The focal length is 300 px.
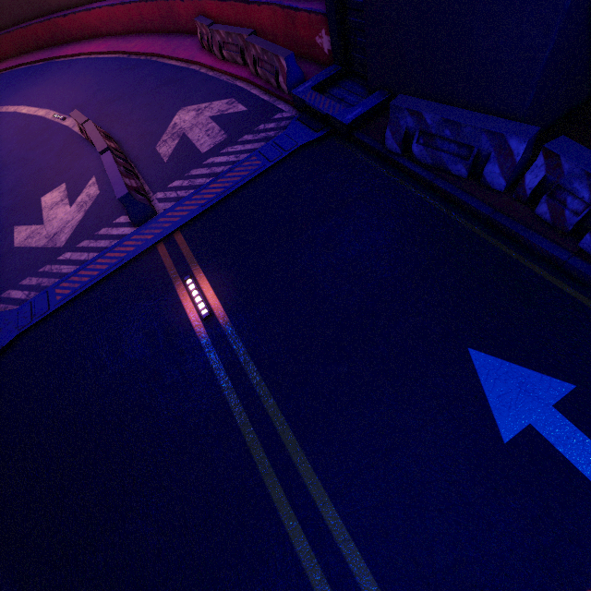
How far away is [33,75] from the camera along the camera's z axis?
18.0 meters

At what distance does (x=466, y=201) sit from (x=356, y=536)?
17.3ft

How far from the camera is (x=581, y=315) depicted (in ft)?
13.1

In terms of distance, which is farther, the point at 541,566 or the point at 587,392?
the point at 587,392

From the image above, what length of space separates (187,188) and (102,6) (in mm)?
16192

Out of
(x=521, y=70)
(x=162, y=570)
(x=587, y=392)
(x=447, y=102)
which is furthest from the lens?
(x=447, y=102)

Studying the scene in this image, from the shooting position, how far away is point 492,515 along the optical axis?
328cm

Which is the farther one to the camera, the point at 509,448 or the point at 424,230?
the point at 424,230

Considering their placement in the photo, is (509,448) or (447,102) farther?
(447,102)

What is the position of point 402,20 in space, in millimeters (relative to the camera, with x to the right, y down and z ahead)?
(1982, -5106, 5492)

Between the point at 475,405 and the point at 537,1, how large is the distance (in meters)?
5.23

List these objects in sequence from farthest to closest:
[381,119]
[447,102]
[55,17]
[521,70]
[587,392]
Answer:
1. [55,17]
2. [381,119]
3. [447,102]
4. [521,70]
5. [587,392]

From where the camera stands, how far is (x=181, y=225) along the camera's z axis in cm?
711

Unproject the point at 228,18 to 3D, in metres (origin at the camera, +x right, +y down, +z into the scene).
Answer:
(-2.50, -10.33, 11.04)

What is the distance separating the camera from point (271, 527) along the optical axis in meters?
3.78

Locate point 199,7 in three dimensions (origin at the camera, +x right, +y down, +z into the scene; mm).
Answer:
(-3842, -11453, 11766)

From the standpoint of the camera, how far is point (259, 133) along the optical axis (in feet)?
27.0

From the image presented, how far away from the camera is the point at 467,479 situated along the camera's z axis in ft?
11.4

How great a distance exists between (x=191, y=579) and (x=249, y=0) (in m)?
14.4

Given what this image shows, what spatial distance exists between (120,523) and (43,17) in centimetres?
2855

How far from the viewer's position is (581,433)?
341 cm

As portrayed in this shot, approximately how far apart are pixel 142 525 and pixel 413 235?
6.21 meters

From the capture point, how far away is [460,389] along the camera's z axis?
3.95m
